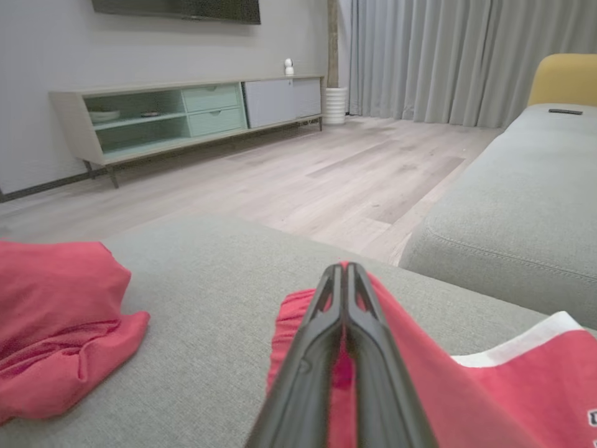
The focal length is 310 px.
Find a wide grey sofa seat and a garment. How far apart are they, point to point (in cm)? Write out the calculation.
Wide grey sofa seat: at (217, 268), depth ≈ 36.9 cm
Garment: at (40, 335), depth ≈ 21.5 cm
Offset in the image plane ≈ 8.1 cm
Depth offset = 36.9 − 21.5 = 15.4 cm
Total distance = √(offset in the image plane² + depth offset²) = √(8.1² + 15.4²) = 17.4 cm
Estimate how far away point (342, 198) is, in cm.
154.0
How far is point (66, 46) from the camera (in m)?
1.53
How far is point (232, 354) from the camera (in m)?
0.25
